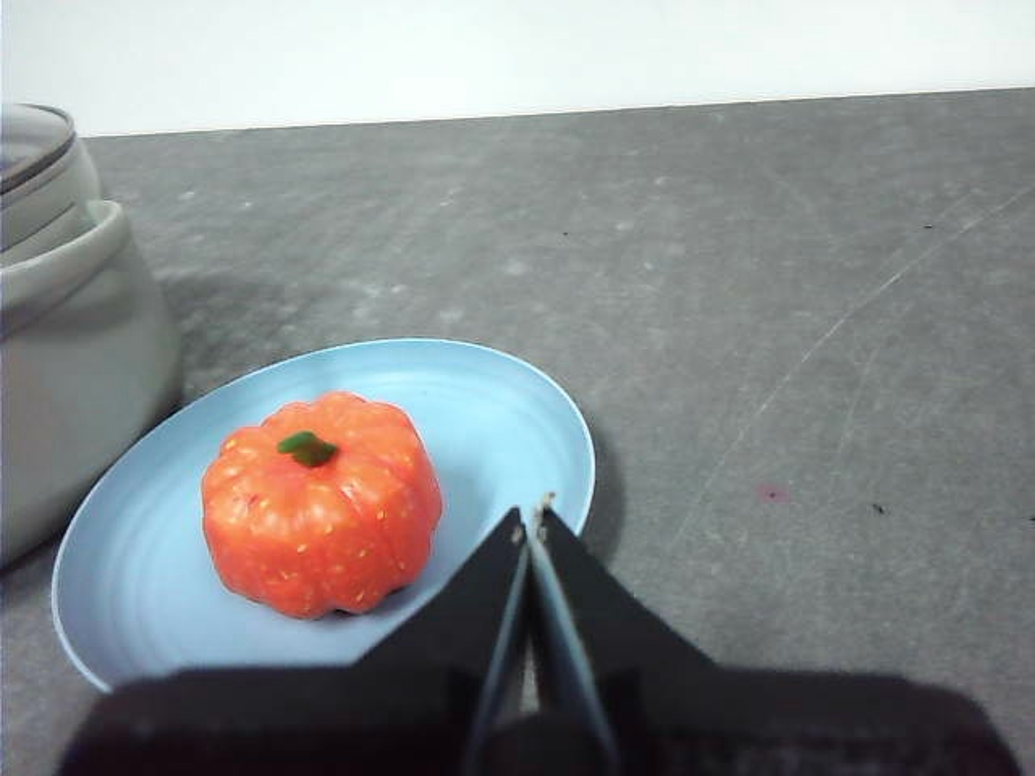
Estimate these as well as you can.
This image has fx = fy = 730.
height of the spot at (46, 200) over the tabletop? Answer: 129mm
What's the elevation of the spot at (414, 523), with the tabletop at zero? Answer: 36mm
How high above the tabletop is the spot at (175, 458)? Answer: 17mm
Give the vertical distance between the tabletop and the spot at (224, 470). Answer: 58mm
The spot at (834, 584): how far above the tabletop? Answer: 0mm
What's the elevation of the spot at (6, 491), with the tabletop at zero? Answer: 46mm
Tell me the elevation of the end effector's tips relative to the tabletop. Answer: 111mm
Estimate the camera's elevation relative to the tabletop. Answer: 209mm
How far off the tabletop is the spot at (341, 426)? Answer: 59mm
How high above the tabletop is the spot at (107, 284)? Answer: 93mm
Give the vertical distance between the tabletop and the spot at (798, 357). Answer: 0mm
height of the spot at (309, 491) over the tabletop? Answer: 58mm
